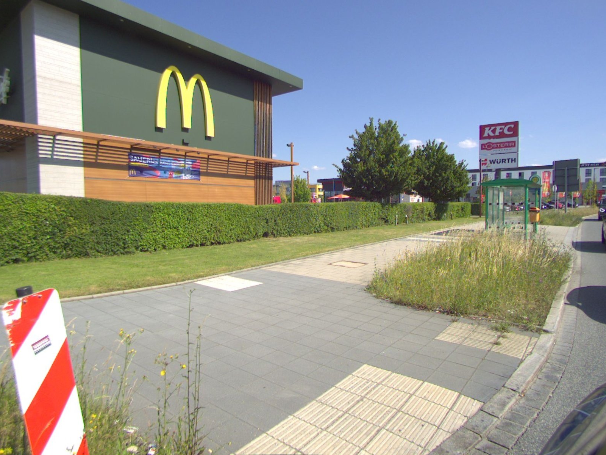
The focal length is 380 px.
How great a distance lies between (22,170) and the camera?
14.8 meters

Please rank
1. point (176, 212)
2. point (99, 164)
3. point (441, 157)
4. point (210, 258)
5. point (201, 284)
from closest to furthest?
point (201, 284) < point (210, 258) < point (176, 212) < point (99, 164) < point (441, 157)

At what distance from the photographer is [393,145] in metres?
22.9

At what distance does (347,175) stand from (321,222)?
281 inches

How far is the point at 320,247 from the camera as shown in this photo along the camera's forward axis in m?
12.4

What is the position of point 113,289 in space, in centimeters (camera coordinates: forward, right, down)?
(637, -328, 103)

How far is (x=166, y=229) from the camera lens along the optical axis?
37.4 ft

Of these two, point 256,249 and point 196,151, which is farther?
point 196,151

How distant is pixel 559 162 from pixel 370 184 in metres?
33.3

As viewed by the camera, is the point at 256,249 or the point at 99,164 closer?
the point at 256,249

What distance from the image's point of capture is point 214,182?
20270 mm

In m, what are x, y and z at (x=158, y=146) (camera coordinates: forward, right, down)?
(16.97, -6.69, -3.59)

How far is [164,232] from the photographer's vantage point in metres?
11.3

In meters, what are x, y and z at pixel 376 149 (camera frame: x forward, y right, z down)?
(23.30, 4.47, -4.58)

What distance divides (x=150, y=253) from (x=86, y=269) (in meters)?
2.58

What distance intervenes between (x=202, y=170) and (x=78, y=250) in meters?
10.6

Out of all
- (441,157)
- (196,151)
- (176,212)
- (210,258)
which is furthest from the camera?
(441,157)

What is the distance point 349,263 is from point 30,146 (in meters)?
13.1

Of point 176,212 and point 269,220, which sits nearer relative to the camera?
point 176,212

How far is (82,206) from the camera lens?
949 centimetres

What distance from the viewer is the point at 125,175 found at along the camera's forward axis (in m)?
16.3

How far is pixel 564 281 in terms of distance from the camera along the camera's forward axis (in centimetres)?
787

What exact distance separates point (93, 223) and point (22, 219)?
5.30ft
